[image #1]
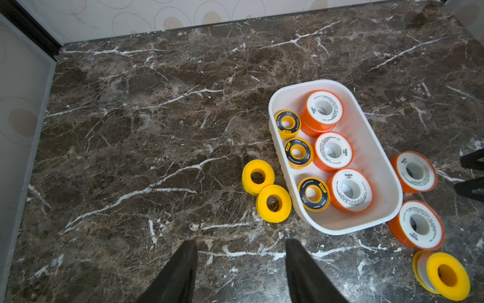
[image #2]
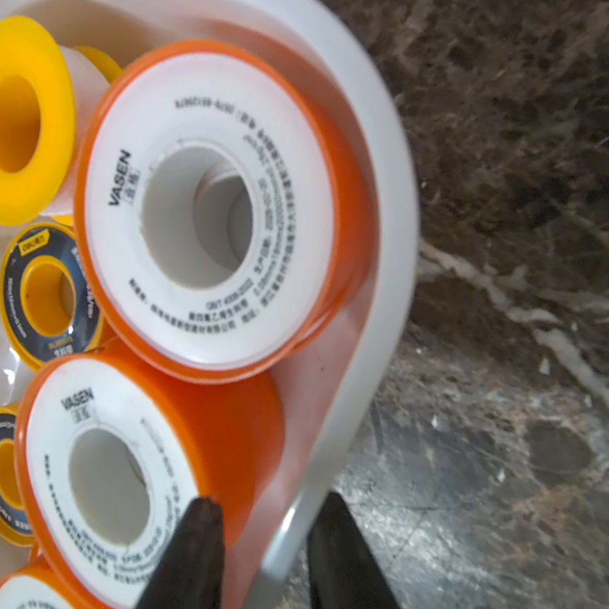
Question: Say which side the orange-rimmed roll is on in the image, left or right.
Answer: left

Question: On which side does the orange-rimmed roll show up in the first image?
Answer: right

